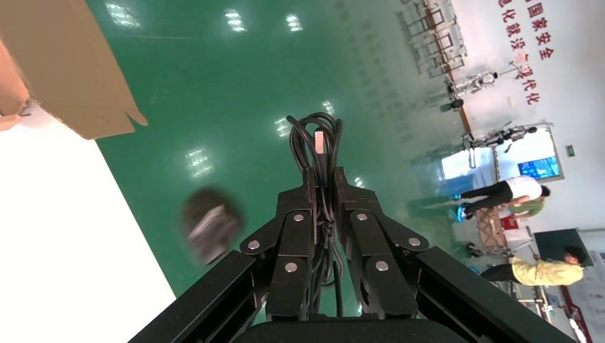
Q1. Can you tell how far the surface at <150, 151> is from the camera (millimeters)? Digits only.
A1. 467

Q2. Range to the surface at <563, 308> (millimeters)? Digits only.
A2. 3588

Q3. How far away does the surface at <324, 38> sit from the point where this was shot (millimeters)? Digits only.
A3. 1109

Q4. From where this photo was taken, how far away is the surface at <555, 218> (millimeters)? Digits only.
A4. 3600

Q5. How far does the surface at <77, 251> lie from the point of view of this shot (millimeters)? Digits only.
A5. 360

